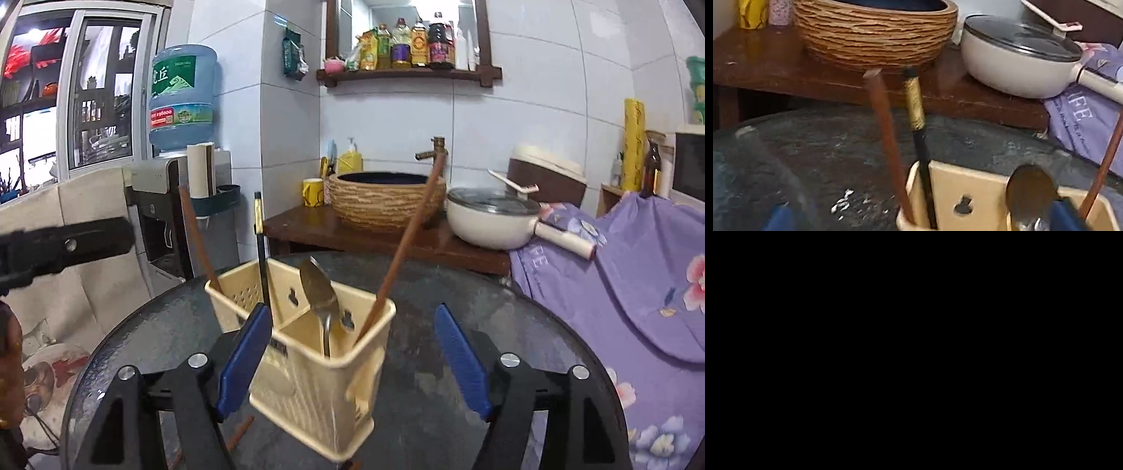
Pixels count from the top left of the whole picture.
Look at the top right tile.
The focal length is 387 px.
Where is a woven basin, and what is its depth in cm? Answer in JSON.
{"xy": [876, 30], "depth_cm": 74.1}
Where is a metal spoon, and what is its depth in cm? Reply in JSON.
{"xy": [1030, 198], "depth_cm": 25.0}
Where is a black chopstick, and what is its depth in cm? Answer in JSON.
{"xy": [920, 147], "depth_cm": 25.6}
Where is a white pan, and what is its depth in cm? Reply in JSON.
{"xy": [1020, 59], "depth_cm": 76.1}
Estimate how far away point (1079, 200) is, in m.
0.258
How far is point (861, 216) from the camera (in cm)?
42.6
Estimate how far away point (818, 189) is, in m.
0.455
